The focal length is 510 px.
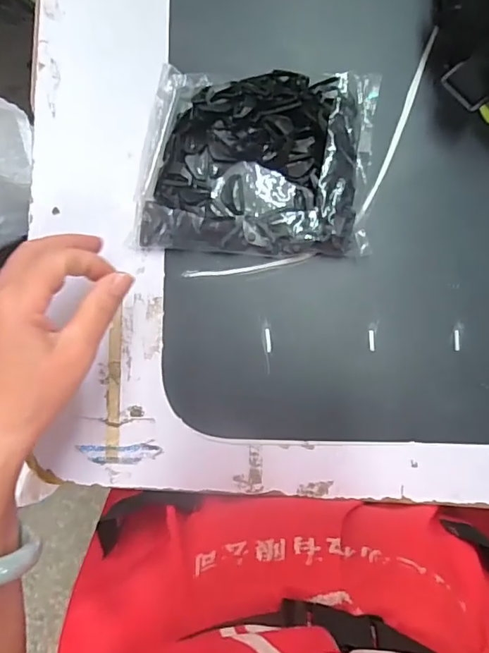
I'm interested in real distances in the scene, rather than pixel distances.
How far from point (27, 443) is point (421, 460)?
273 mm

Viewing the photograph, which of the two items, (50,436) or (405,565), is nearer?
(405,565)

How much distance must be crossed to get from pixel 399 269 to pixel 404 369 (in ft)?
0.25

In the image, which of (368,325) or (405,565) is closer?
(405,565)

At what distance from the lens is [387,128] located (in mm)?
397

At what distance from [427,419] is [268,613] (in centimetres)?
18.0

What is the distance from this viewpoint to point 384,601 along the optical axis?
0.29m

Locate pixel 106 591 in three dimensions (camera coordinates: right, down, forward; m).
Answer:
(-0.102, 0.196, 0.375)

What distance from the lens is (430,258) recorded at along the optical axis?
38.1 centimetres

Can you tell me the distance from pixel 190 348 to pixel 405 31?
30.2 cm

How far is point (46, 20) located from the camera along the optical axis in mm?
412

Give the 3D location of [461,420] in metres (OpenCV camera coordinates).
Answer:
(0.163, 0.071, 0.380)

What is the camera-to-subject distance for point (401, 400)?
0.38 metres

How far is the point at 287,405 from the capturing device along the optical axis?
1.272ft

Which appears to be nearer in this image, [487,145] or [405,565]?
[405,565]

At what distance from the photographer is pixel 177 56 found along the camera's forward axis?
0.41 m

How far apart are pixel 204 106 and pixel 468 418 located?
0.31 meters

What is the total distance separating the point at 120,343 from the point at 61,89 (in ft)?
0.69

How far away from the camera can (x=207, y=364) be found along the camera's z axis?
0.39m

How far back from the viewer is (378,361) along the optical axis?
386 millimetres

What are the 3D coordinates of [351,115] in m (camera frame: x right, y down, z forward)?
(0.080, -0.157, 0.377)
